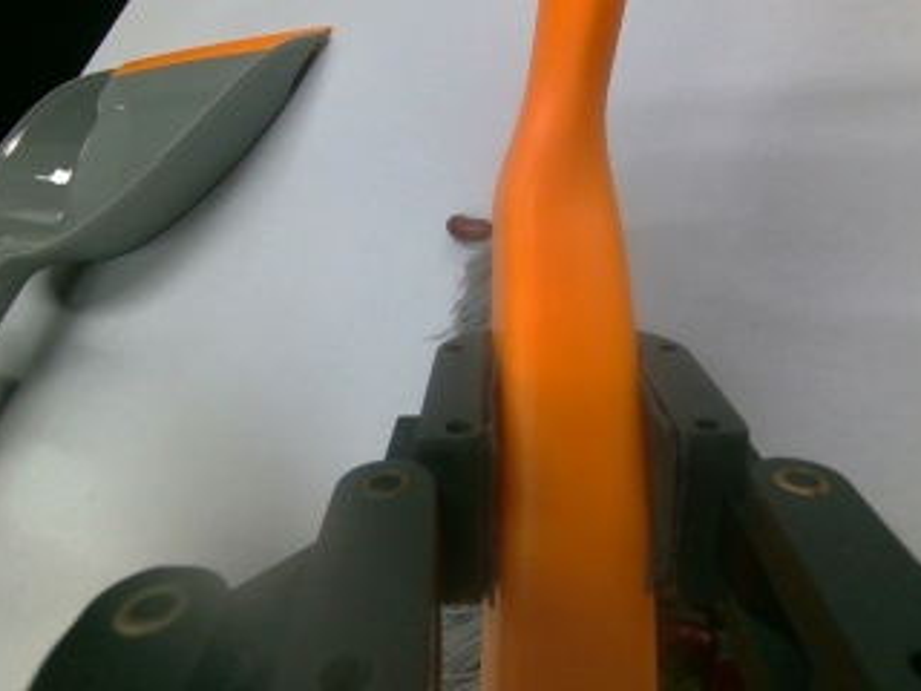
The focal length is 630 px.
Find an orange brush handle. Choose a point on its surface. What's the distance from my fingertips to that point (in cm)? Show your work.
Where the fingertips would meet: pixel (552, 380), depth ≈ 11.2 cm
Orange brush handle: pixel (574, 611), depth ≈ 7.4 cm
Ahead = object depth − fingertip depth = 7.4 − 11.2 = -3.8 cm
Right of the fingertips ≈ 0.0 cm
Down from the fingertips ≈ 2.5 cm
Distance = √(ahead² + right² + down²) = √((-3.8)² + 0.0² + 2.5²) = 4.5 cm
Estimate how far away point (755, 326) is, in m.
0.139
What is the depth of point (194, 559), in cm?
18.6
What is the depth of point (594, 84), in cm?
9.2
